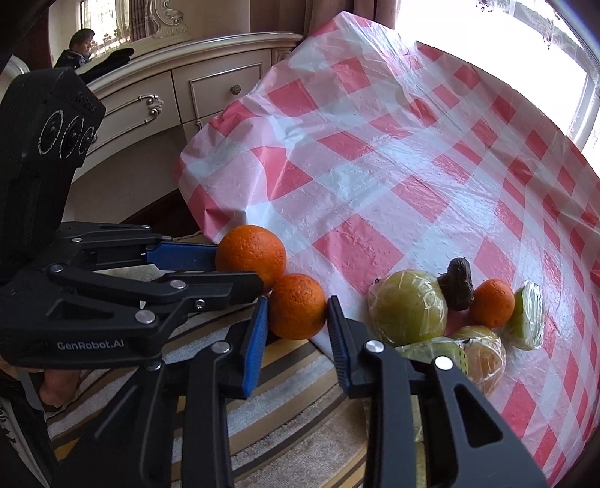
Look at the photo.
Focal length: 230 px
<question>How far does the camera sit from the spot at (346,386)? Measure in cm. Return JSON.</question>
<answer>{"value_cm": 6.6}</answer>
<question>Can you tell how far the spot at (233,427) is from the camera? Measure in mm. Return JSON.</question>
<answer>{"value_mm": 86}</answer>
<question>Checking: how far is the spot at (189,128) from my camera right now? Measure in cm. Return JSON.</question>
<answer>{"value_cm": 48.0}</answer>
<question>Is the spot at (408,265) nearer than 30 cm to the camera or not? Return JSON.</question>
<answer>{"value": true}</answer>
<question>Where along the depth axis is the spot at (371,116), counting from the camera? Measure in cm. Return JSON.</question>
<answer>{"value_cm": 31.4}</answer>
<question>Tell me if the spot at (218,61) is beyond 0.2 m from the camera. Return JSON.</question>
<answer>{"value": true}</answer>
